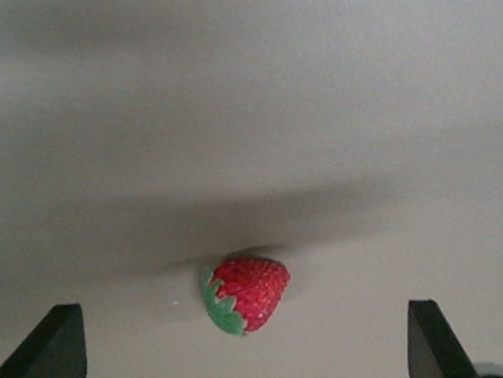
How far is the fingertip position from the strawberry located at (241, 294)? I'd put it at 7.1 cm.
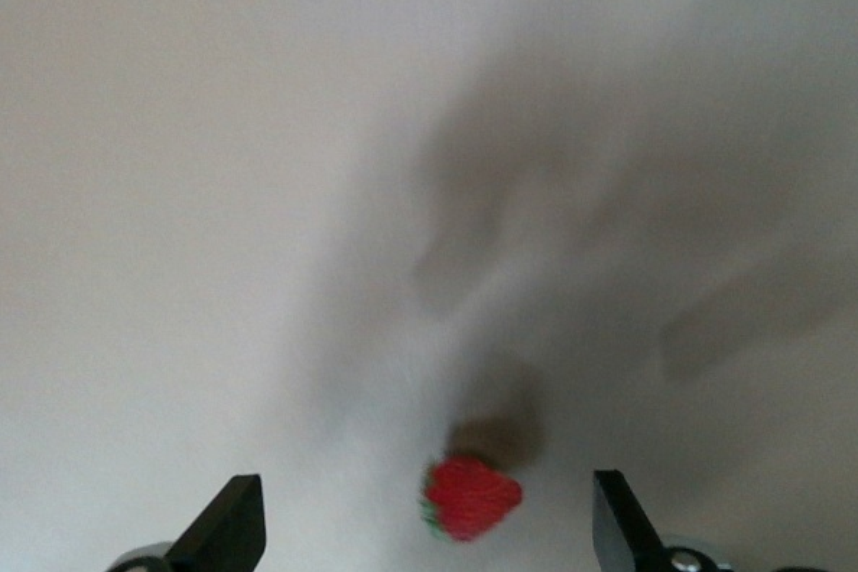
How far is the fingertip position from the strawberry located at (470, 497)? I'd put it at 4.3 cm.
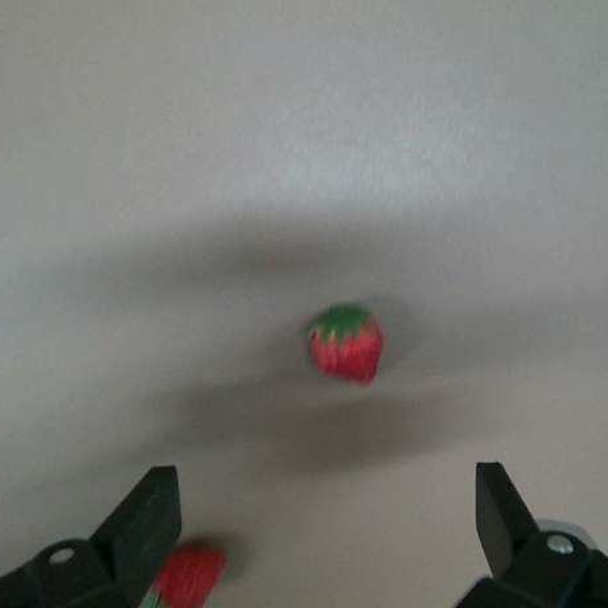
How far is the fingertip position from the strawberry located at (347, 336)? I'd put it at 7.8 cm.
